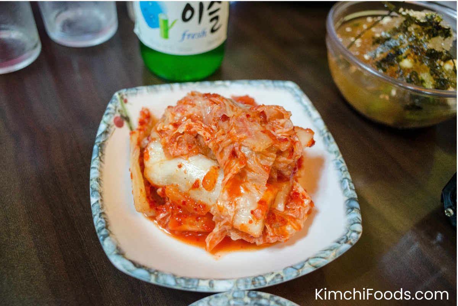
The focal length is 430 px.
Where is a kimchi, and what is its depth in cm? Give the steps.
Pixel: (221, 168)
Edges: (130, 151), (309, 196)
Size in pixels = sqrt((309 - 130)^2 + (196 - 151)^2) = 185 px
True size ≈ 11.6 cm
Distance = focal length * true size / size in pixels = 430 * 11.6 / 185 = 27.0 cm
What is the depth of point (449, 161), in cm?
36.4
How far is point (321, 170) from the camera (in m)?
0.30
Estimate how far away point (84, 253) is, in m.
0.27
